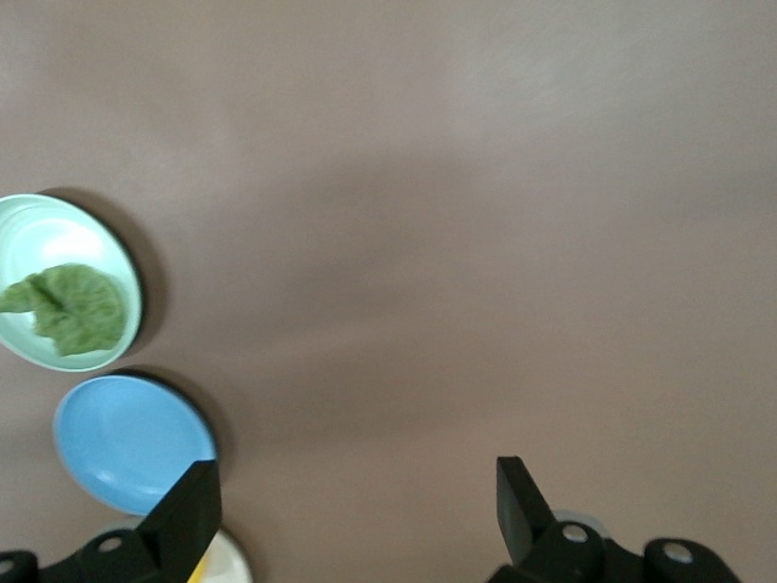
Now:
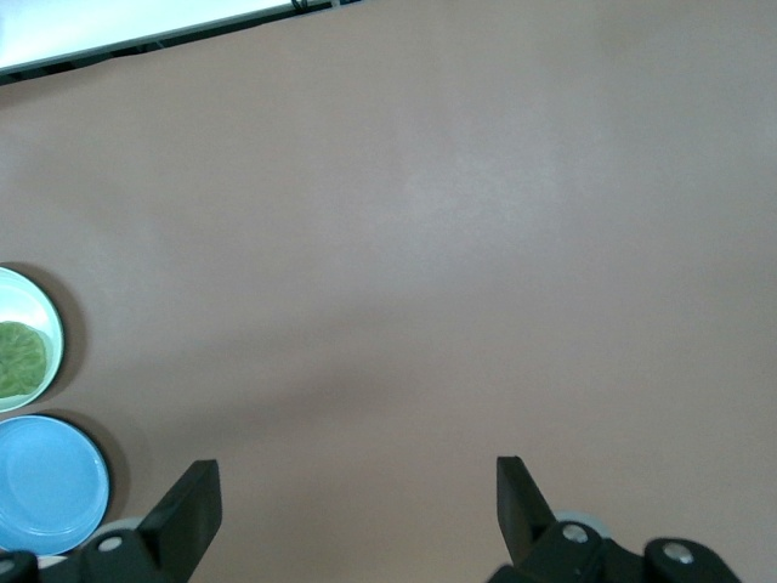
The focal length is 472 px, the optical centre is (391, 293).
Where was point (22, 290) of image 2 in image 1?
[81, 226]
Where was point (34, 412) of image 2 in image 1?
[121, 369]
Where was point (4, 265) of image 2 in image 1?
[52, 193]
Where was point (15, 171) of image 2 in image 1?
[42, 59]
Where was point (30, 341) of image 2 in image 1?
[102, 288]
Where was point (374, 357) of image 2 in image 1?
[537, 309]
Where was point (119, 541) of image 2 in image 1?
on the gripper
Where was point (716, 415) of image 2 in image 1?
out of view
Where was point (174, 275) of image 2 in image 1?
[267, 201]
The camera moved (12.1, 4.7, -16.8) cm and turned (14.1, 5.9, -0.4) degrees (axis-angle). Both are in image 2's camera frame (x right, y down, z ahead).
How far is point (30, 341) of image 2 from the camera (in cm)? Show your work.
In image 1: (102, 288)
Lens distortion: small
Without the rotation = (102, 288) rotated by (-14.1, -5.9, 0.4) degrees = (20, 408)
Shift in y = 408 - 341 = 67 px
Pixels from centre = 408 - 293 = 115 px
Depth = (focal length × move down - pixels from centre × move ahead) / shift = (472 × 4.7 - 115 × (-16.8)) / 67 = (2218.4 - (-1932)) / 67 = 4150.4 / 67 = 61.9 cm
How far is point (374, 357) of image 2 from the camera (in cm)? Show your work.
In image 1: (537, 309)
Lens distortion: small
Without the rotation = (537, 309) rotated by (-14.1, -5.9, 0.4) degrees = (489, 428)
Shift in x = 489 - 374 = 115 px
Pixels from centre = 489 - 391 = 98 px
Depth = (focal length × move right - pixels from centre × move ahead) / shift = (472 × 12.1 - 98 × (-16.8)) / 115 = (5711.2 - (-1646.4)) / 115 = 7357.6 / 115 = 64.0 cm
